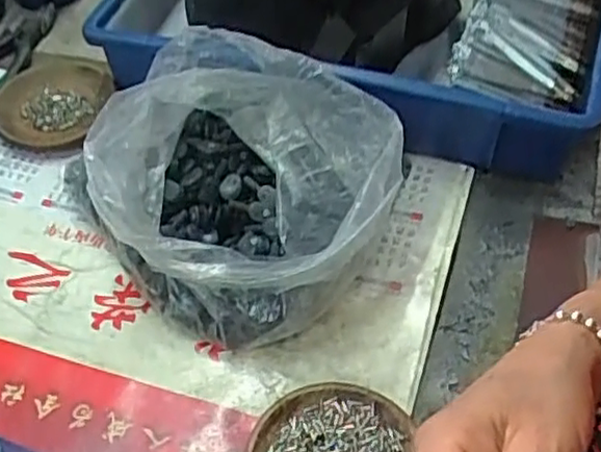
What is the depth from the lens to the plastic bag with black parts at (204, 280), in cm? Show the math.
Opposite edges: (105, 104), (364, 264)
Actual size across the line of sight: about 22.8 cm
Apparent size = sqrt((364 - 105)^2 + (264 - 104)^2) = 304 px
Focal length: about 720 px
Distance = focal length * actual size / apparent size = 720 * 22.8 / 304 = 54.0 cm
